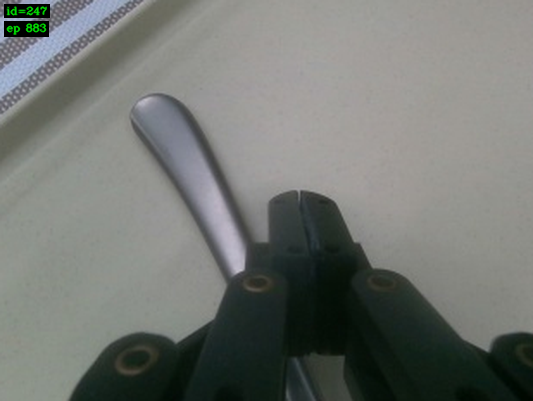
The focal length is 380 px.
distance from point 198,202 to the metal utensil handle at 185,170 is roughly 0.012 metres
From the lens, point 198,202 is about 0.115 metres away.
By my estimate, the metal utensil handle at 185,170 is 0.118 metres from the camera.
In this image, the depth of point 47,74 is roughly 0.138 metres.
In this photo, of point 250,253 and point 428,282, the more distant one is point 428,282.
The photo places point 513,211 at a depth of 0.118 metres.
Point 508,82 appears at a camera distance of 0.134 metres.
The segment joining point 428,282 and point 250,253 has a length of 0.061 metres.
